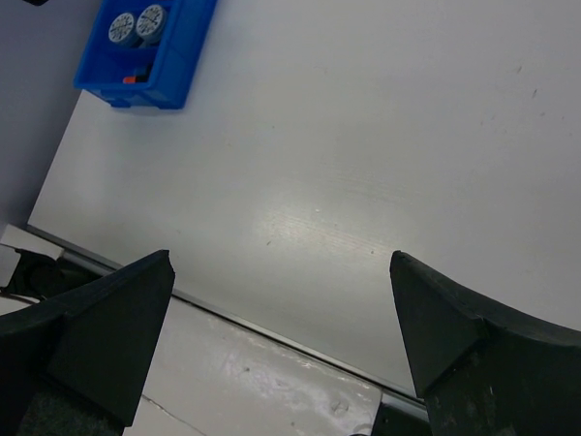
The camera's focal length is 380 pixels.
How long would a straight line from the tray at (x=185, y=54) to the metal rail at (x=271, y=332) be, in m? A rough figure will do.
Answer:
approx. 0.48 m
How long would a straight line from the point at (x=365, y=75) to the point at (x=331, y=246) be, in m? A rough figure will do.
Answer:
approx. 0.25 m
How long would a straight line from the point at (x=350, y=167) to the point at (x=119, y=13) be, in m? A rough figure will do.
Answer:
approx. 0.57 m
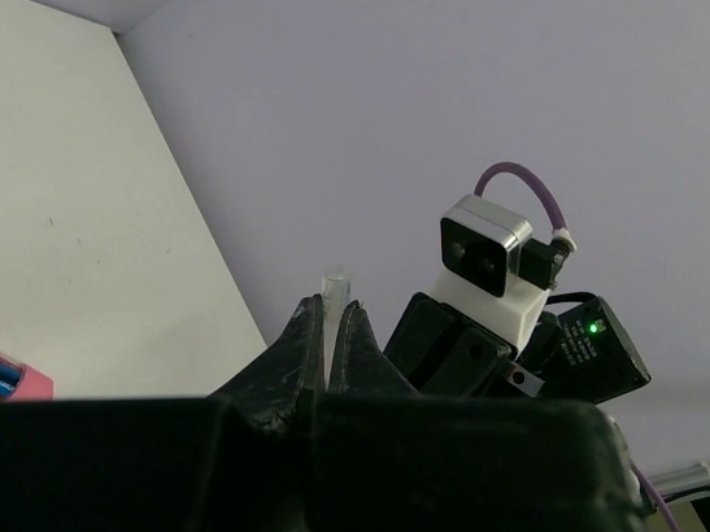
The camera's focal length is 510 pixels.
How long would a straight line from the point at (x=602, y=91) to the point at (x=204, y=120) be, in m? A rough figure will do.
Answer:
approx. 0.60 m
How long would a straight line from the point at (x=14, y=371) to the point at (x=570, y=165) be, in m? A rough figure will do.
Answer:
approx. 0.70 m
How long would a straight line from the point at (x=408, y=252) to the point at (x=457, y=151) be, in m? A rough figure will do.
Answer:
approx. 0.17 m
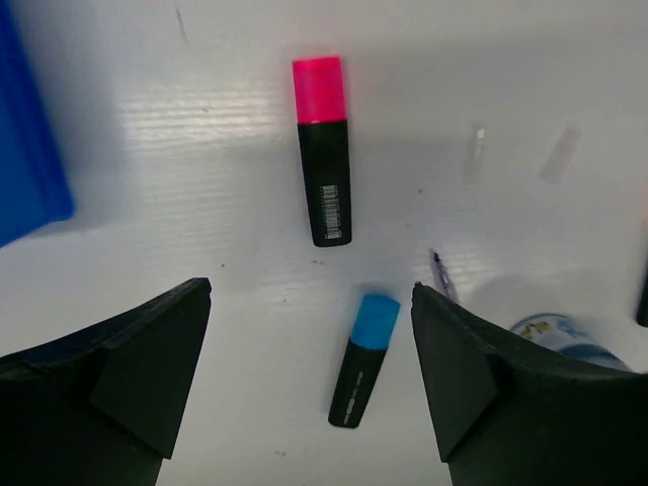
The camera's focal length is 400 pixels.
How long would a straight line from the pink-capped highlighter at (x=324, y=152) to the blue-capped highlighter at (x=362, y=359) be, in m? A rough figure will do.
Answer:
approx. 0.14 m
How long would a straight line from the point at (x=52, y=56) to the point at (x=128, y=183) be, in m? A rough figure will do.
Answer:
approx. 0.07 m
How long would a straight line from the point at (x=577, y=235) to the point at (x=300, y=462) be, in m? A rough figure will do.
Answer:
approx. 0.26 m
